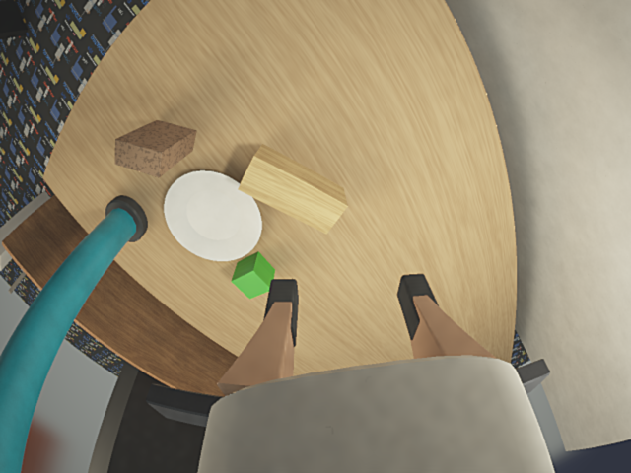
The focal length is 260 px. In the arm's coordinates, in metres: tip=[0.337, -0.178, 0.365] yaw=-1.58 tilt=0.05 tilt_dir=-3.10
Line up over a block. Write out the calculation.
Block: pixel (294, 189)
Going straight down, the gripper lands at: (323, 125)
Error right in the image ≈ -0.038 m
Error up in the image ≈ -0.065 m
Image right, in the arm's axes = (cos(yaw), sin(yaw)) = (cos(-1.58), sin(-1.58)) = (-0.009, -1.000)
Image up, in the arm's axes = (-sin(yaw), cos(yaw)) = (1.000, -0.009)
Move = error right × image right + error up × image up = -0.038 × (-0.009, -1.000) + (-0.065) × (1.000, -0.009) = (-0.065, 0.039) m
New position = tip + move = (0.337, -0.178) + (-0.065, 0.039) = (0.272, -0.139) m
Distance to move = √((-0.065)² + 0.039²) = 0.076 m
Lined up already (within 0.02 m)? 0.076 ≥ 0.02, so no
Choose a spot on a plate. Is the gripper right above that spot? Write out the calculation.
Plate: pixel (212, 216)
Going straight down, the gripper lands at: (323, 125)
Error right in the image ≈ -0.177 m
Error up in the image ≈ -0.128 m
Image right, in the arm's axes = (cos(yaw), sin(yaw)) = (cos(-1.58), sin(-1.58)) = (-0.009, -1.000)
Image up, in the arm's axes = (-sin(yaw), cos(yaw)) = (1.000, -0.009)
Move = error right × image right + error up × image up = -0.177 × (-0.009, -1.000) + (-0.128) × (1.000, -0.009) = (-0.126, 0.178) m
New position = tip + move = (0.337, -0.178) + (-0.126, 0.178) = (0.211, 0.000) m
Distance to move = √((-0.126)² + 0.178²) = 0.218 m
Lined up (within 0.02 m)? 0.218 ≥ 0.02, so no
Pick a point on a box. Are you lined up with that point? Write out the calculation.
Box: pixel (154, 147)
Going straight down, the gripper lands at: (323, 125)
Error right in the image ≈ -0.186 m
Error up in the image ≈ 0.015 m, after correcting for the viewing angle (in raw pixels, the point is below the landing spot)
Image right, in the arm's axes = (cos(yaw), sin(yaw)) = (cos(-1.58), sin(-1.58)) = (-0.009, -1.000)
Image up, in the arm's axes = (-sin(yaw), cos(yaw)) = (1.000, -0.009)
Move = error right × image right + error up × image up = -0.186 × (-0.009, -1.000) + 0.015 × (1.000, -0.009) = (0.017, 0.186) m
New position = tip + move = (0.337, -0.178) + (0.017, 0.186) = (0.354, 0.008) m
Distance to move = √(0.017² + 0.186²) = 0.187 m
Lined up (within 0.02 m)? 0.187 ≥ 0.02, so no
